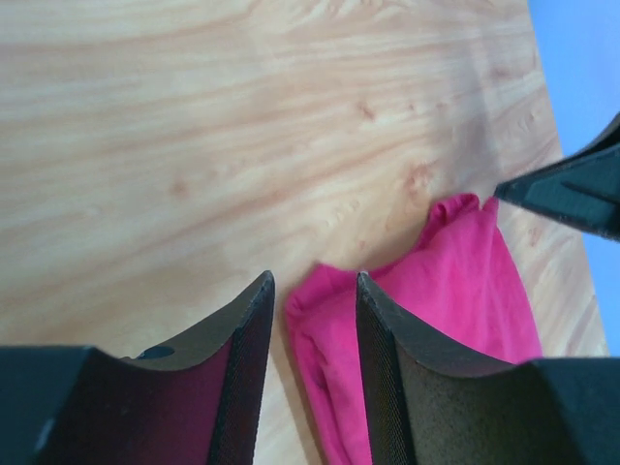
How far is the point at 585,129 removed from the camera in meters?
0.55

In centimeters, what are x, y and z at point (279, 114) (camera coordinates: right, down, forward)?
(-2.1, -6.8, 21.4)

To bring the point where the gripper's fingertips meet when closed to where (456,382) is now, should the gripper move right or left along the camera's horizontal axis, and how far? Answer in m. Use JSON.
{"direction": "right", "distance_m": 0.017}

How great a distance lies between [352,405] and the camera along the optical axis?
0.624 ft

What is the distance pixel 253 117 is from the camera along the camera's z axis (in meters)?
0.20

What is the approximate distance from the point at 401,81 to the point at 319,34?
3.31 inches

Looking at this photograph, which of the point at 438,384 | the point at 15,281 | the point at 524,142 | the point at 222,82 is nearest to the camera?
the point at 438,384

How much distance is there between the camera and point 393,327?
0.304ft

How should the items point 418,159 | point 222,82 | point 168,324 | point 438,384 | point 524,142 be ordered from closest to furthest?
1. point 438,384
2. point 168,324
3. point 222,82
4. point 418,159
5. point 524,142

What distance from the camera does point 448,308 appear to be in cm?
24.7

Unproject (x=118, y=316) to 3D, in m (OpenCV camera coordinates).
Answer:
(-0.080, 0.033, 0.152)

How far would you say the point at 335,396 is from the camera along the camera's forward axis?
0.19 m

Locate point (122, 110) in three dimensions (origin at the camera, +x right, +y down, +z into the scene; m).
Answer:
(-0.083, -0.053, 0.160)

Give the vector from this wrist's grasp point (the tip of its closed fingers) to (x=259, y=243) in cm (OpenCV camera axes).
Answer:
(-2.9, -1.6, 4.9)

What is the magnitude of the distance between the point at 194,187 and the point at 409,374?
0.14 metres

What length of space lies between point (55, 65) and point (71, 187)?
0.157 feet

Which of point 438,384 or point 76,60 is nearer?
point 438,384

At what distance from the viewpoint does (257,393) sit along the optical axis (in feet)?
0.36

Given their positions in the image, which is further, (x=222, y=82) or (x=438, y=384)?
(x=222, y=82)

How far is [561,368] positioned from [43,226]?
16.3 centimetres

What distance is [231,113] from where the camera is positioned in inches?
7.62

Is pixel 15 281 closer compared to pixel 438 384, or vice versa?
pixel 438 384

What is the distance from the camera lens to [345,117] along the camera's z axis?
24.9cm

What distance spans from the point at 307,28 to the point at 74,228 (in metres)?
0.18

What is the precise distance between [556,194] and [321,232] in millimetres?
174

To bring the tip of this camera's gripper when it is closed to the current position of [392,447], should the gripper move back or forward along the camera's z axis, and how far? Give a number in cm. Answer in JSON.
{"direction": "back", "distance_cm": 7.1}

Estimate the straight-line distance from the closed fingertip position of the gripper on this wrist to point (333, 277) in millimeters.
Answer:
75
